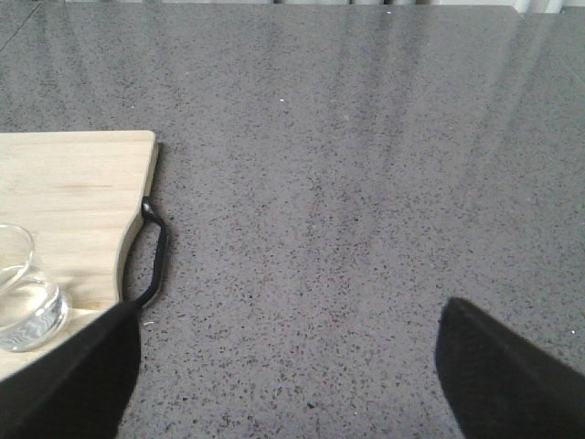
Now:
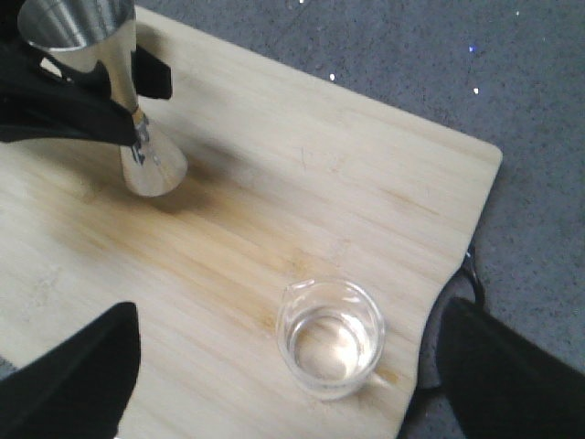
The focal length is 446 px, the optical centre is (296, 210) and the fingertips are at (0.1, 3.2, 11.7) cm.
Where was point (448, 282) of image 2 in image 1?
[131, 225]
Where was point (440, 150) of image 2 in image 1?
[103, 146]
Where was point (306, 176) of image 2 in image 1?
out of view
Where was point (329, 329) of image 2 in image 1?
[21, 292]
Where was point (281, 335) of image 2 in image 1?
out of view
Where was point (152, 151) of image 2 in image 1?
out of view
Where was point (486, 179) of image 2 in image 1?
[146, 151]
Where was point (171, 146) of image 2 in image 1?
out of view
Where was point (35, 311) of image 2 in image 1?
out of view
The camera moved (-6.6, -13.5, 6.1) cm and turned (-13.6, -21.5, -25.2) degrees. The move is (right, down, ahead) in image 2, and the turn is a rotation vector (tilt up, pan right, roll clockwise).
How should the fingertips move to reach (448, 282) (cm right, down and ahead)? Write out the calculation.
Same point in image 1: (131, 225)
Lens distortion: small
Corrected for the turn = (131, 225) rotated by (13.6, 21.5, 25.2) degrees = (330, 88)
Parallax in y = 88 − 282 = -194 px
Pixels from centre = 88 − 210 = -122 px
Depth = (focal length × move down − pixels from centre × move ahead) / parallax = (446 × (-13.5) − (-122) × 6.1) / (-194) = (-6021 − (-744.2)) / (-194) = -5276.8 / (-194) = 27.2 cm
Right of the camera = (x − centre x) × depth / focal length = (448 − 296) × 27.2 / 446 = 9.3 cm
Down from the camera = (y − centre y) × depth / focal length = (282 − 210) × 27.2 / 446 = 4.4 cm
Offset = (right, down, depth) − fingertips = (9.3, 4.4, 27.2) − (0.1, 3.2, 11.7) = (9.2, 1.2, 15.5) cm
Would closing now pinch that exact spot? no
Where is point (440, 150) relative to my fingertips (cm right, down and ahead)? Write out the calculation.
Same point in image 1: (103, 146)
Lens distortion: small
Corrected for the turn = (103, 146) rotated by (13.6, 21.5, 25.2) degrees = (337, 1)
Parallax in y = 1 − 150 = -149 px
Pixels from centre = 1 − 210 = -209 px
Depth = (focal length × move down − pixels from centre × move ahead) / parallax = (446 × (-13.5) − (-209) × 6.1) / (-149) = (-6021 − (-1274.9)) / (-149) = -4746.1 / (-149) = 31.9 cm
Right of the camera = (x − centre x) × depth / focal length = (440 − 296) × 31.9 / 446 = 10.3 cm
Down from the camera = (y − centre y) × depth / focal length = (150 − 210) × 31.9 / 446 = -4.3 cm
Offset = (right, down, depth) − fingertips = (10.3, -4.3, 31.9) − (0.1, 3.2, 11.7) = (10.2, -7.5, 20.2) cm
Would closing now pinch that exact spot? no
